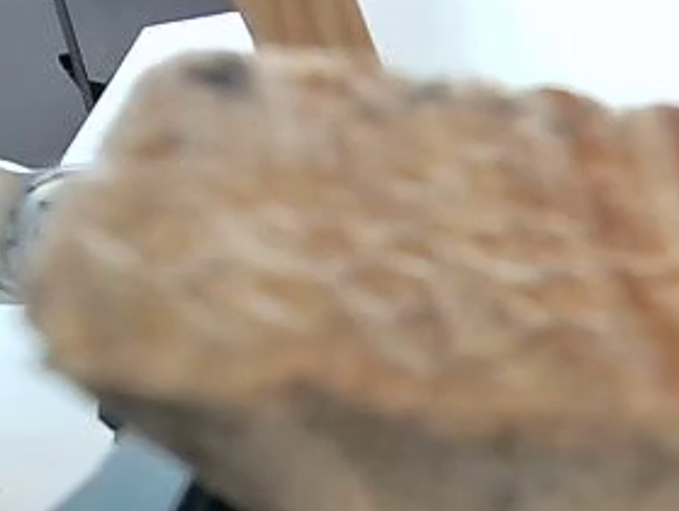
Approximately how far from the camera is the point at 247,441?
0.181ft

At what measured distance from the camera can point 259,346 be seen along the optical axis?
0.171 ft

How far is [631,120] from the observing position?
60 millimetres

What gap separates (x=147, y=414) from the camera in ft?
0.178
